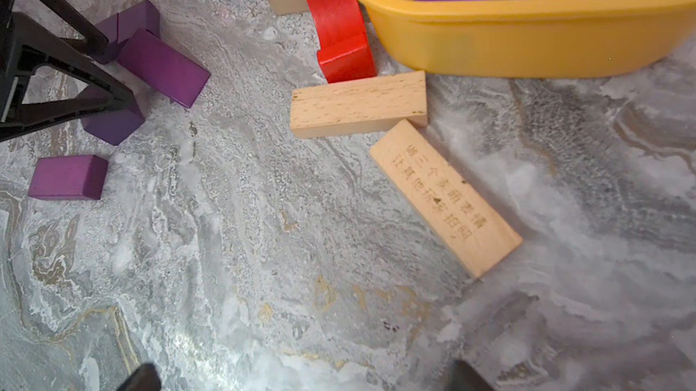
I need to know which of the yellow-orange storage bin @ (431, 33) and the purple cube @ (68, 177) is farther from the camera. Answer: The purple cube.
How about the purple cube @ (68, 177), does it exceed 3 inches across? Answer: No.
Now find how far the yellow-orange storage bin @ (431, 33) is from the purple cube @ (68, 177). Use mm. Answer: Roughly 253 millimeters.
